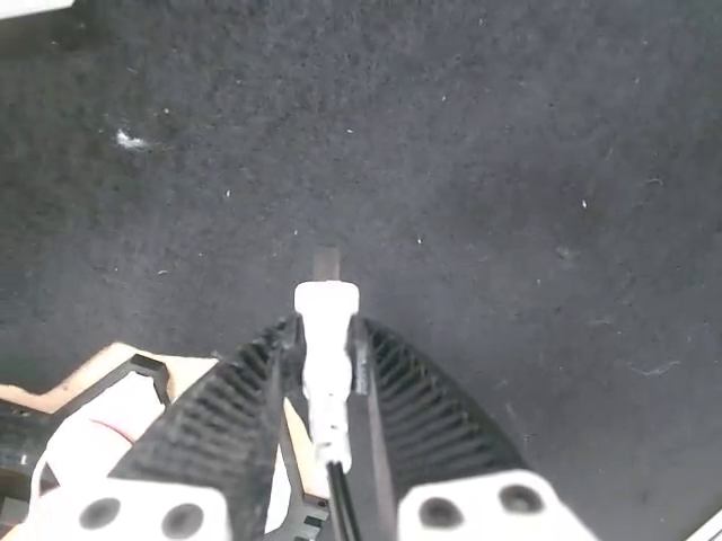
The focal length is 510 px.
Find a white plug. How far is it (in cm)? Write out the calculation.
Position in the image: (325, 308)
Edge pixels: (327, 281), (327, 462)
Apparent size = 462 - 281 = 181 px
True size ≈ 4.3 cm
Distance = focal length * true size / apparent size = 510 * 4.3 / 181 = 12.1 cm
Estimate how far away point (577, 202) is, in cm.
17.7
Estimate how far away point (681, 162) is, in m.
0.170
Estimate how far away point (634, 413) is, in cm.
21.5
